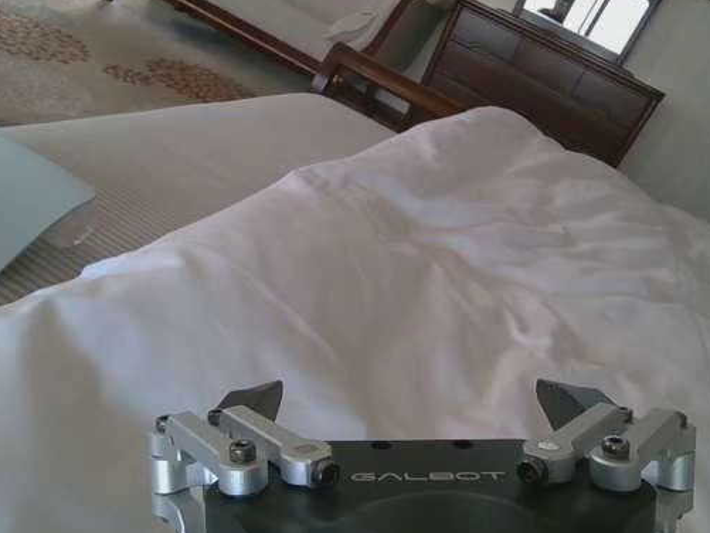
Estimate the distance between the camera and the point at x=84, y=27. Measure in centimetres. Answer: roughly 262 centimetres
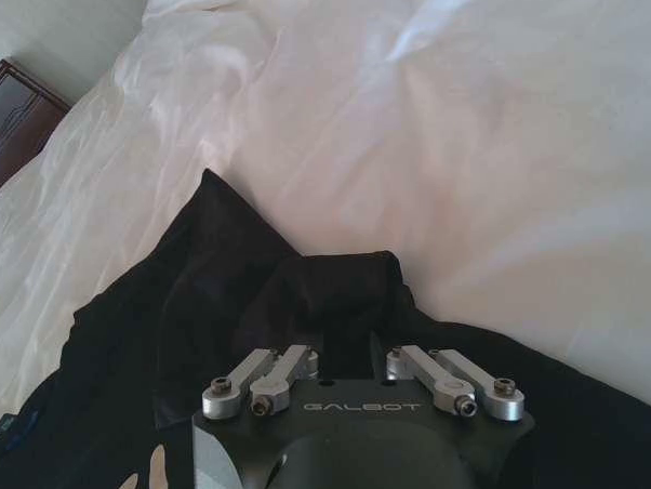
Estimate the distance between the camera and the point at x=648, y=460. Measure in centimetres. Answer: roughly 12 centimetres
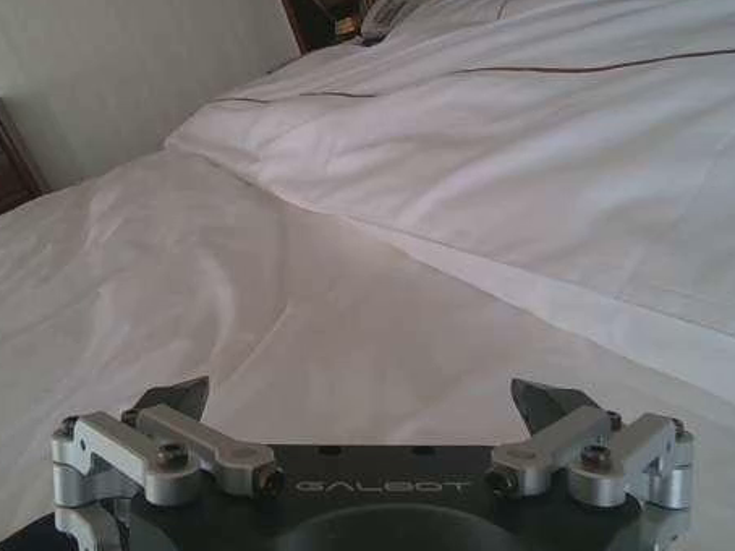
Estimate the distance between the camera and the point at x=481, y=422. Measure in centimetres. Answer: roughly 34 centimetres
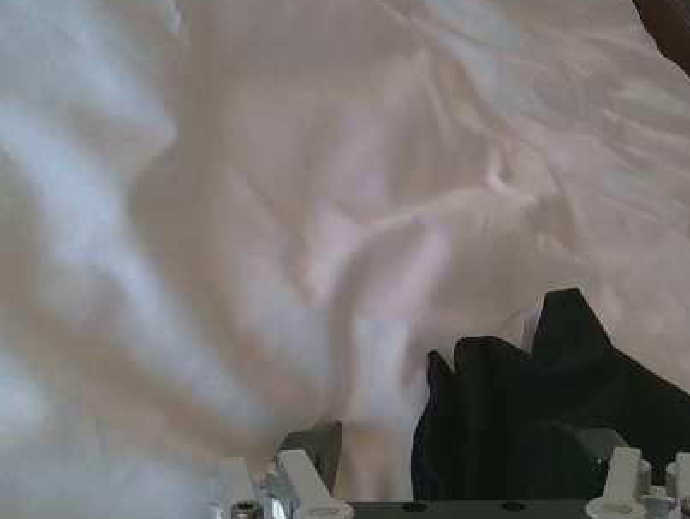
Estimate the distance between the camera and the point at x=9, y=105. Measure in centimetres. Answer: roughly 19 centimetres
